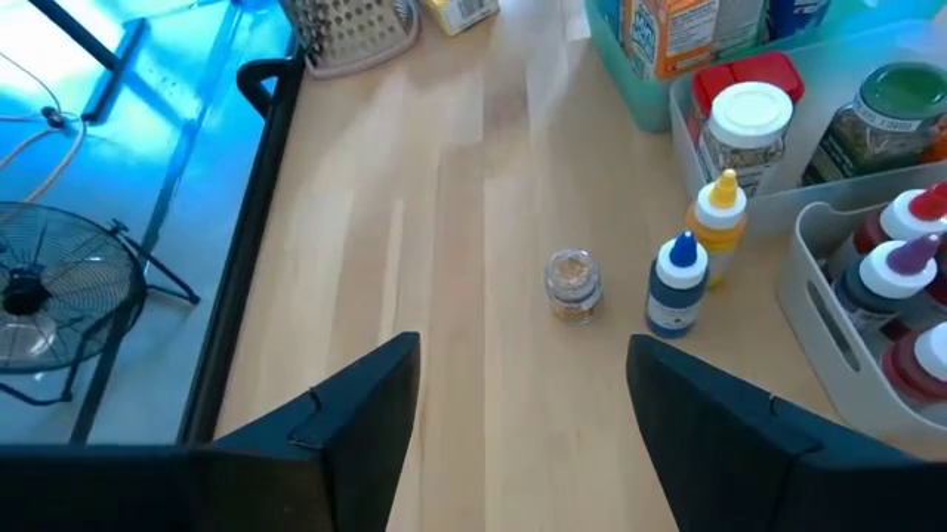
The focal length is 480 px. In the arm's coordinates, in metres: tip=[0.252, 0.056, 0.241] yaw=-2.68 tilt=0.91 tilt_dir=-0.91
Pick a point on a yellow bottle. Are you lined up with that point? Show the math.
Yellow bottle: pixel (721, 215)
Going straight down, the gripper lands at: (587, 486)
Offset right in the picture ≈ 0.099 m
Offset up in the picture ≈ 0.133 m
Picture right, in the arm's axes = (cos(yaw), sin(yaw)) = (cos(-2.68), sin(-2.68)) = (-0.895, -0.445)
Picture up, in the arm's axes = (-sin(yaw), cos(yaw)) = (0.445, -0.895)
Move = offset right × picture right + offset up × picture up = 0.099 × (-0.895, -0.445) + 0.133 × (0.445, -0.895) = (-0.029, -0.163) m
Target = tip + move = (0.252, 0.056) + (-0.029, -0.163) = (0.223, -0.107) m
Length of the move = √((-0.029)² + (-0.163)²) = 0.166 m
Lined up (within 0.02 m)? 0.166 ≥ 0.02, so no
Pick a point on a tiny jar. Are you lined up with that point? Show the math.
Tiny jar: pixel (573, 281)
Going straight down, the gripper lands at: (587, 486)
Offset right in the picture ≈ 0.008 m (as if seen from straight overhead; perspective puts the point's pixel left of the landing spot)
Offset up in the picture ≈ 0.122 m
Picture right, in the arm's axes = (cos(yaw), sin(yaw)) = (cos(-2.68), sin(-2.68)) = (-0.895, -0.445)
Picture up, in the arm's axes = (-sin(yaw), cos(yaw)) = (0.445, -0.895)
Move = offset right × picture right + offset up × picture up = 0.008 × (-0.895, -0.445) + 0.122 × (0.445, -0.895) = (0.047, -0.113) m
Target = tip + move = (0.252, 0.056) + (0.047, -0.113) = (0.299, -0.057) m
Length of the move = √(0.047² + (-0.113)²) = 0.122 m
Lined up (within 0.02 m)? 0.122 ≥ 0.02, so no
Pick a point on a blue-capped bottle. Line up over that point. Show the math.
Blue-capped bottle: pixel (676, 285)
Going straight down, the gripper lands at: (587, 486)
Offset right in the picture ≈ 0.067 m
Offset up in the picture ≈ 0.095 m
Picture right, in the arm's axes = (cos(yaw), sin(yaw)) = (cos(-2.68), sin(-2.68)) = (-0.895, -0.445)
Picture up, in the arm's axes = (-sin(yaw), cos(yaw)) = (0.445, -0.895)
Move = offset right × picture right + offset up × picture up = 0.067 × (-0.895, -0.445) + 0.095 × (0.445, -0.895) = (-0.018, -0.115) m
Target = tip + move = (0.252, 0.056) + (-0.018, -0.115) = (0.234, -0.059) m
Length of the move = √((-0.018)² + (-0.115)²) = 0.116 m
Already lined up (within 0.02 m)? 0.116 ≥ 0.02, so no
